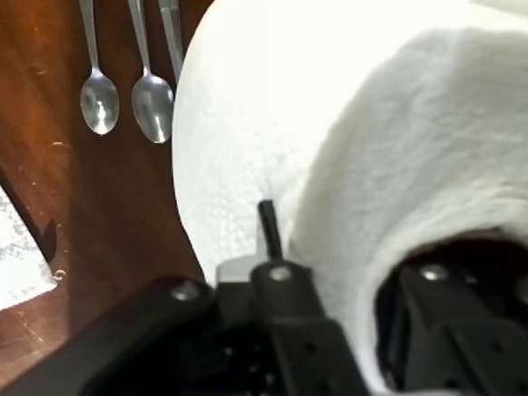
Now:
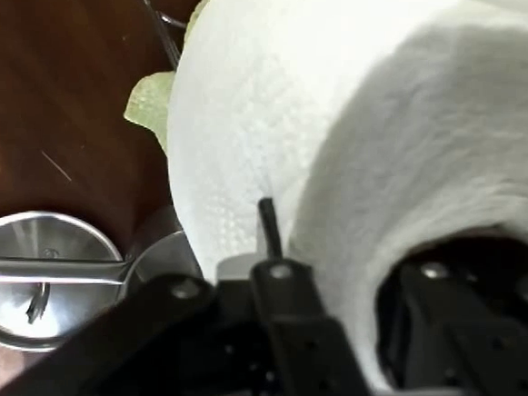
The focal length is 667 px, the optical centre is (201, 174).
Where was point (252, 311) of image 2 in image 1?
on the gripper
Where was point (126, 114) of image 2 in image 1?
hidden
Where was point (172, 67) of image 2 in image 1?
hidden
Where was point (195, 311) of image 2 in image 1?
on the gripper
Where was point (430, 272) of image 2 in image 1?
on the gripper
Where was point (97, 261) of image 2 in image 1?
out of view
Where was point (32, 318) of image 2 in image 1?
out of view
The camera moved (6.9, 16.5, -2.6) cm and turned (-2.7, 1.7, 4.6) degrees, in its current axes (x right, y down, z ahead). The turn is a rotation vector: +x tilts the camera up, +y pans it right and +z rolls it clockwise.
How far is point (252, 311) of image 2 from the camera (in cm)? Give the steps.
Same point in image 1: it moves with the camera, so can't triangulate
Estimated depth ≈ 12.0 cm
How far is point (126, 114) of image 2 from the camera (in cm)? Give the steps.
Same point in image 1: hidden, so can't triangulate
Estimated depth ≈ 66.2 cm
